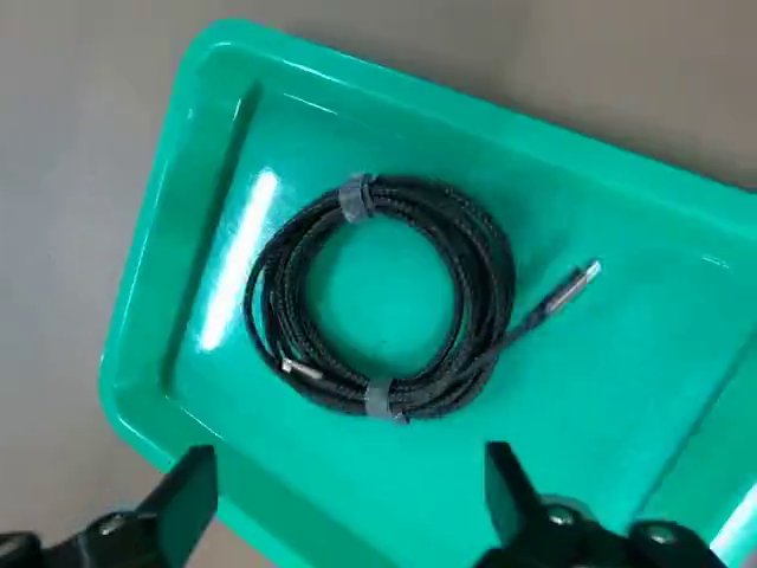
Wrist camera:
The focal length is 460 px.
Q1. Side offset from my fingertips to the smaller coil at (485, 284)?
A1. 5.6 cm right

Q2. Advance the TCP 3 cm along its approach direction: would it remain short of the smaller coil at (485, 284)?
A2. Yes

Q3. Wrist camera view: which way, up or down, to aim the gripper at the smaller coil at (485, 284)?
A3. Up

